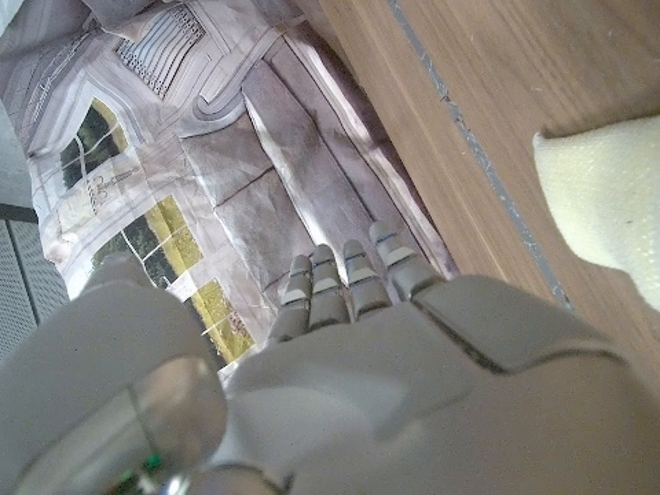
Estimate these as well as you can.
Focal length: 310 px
- Find the depth of the sponge at 630,206.
- 15.3 cm
- So how far away from us is point 440,132 in this picture?
- 37.3 cm
- I'd like to know the distance between point 502,202 and the sponge at 630,206.
- 16.8 cm
- Of point 161,156 and point 502,202, is the latter farther from the camera? True or false?
- false
- how far away is point 18,116 from the camera in this shot
- 71.0 cm
- I need the actual distance from point 161,156 to point 440,132, not the on-screen one.
- 57.4 cm
- How far apart, point to point, are point 21,187 and point 497,157?
- 182.9 cm
